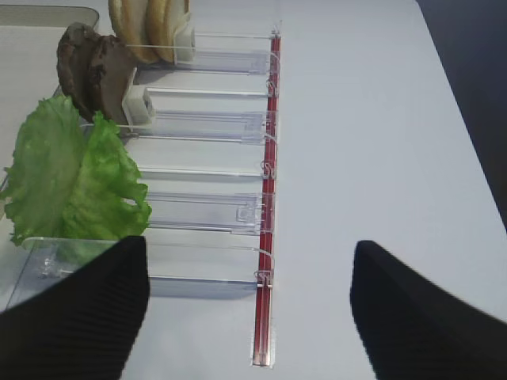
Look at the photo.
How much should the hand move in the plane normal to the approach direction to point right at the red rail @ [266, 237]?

right: 1.1 centimeters, down: 9.8 centimeters

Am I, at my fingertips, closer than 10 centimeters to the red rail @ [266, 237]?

no

